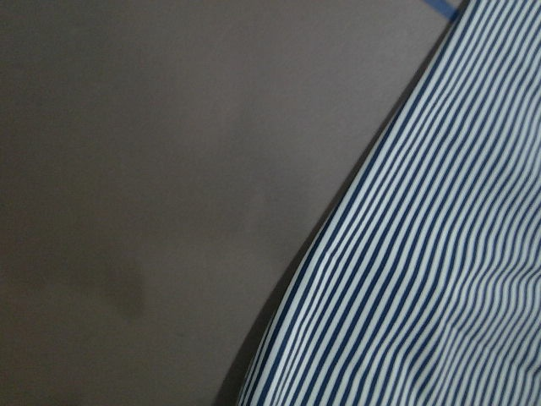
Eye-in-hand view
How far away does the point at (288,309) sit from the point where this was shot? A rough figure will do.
9 in
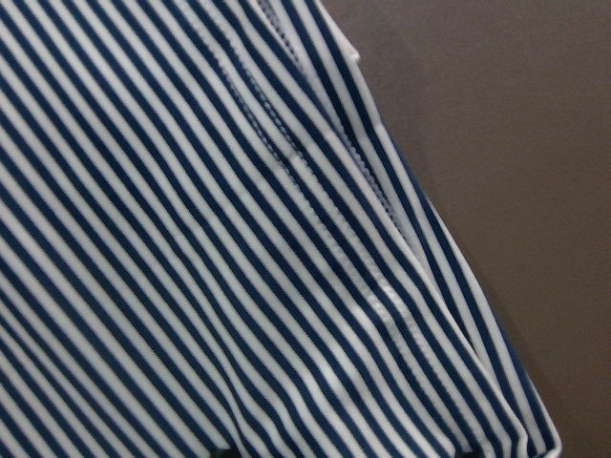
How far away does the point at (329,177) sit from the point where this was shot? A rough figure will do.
6 in
